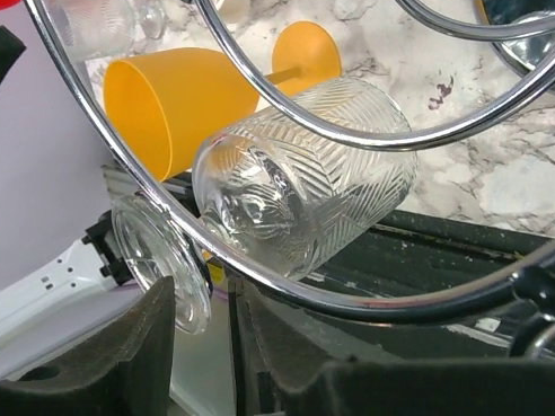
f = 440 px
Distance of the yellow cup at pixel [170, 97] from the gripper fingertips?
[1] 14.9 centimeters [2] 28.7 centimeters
1
